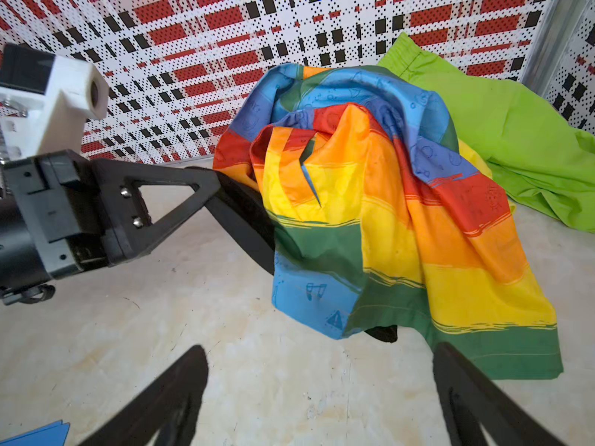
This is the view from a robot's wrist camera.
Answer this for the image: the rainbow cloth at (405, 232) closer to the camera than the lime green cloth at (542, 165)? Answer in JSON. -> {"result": true}
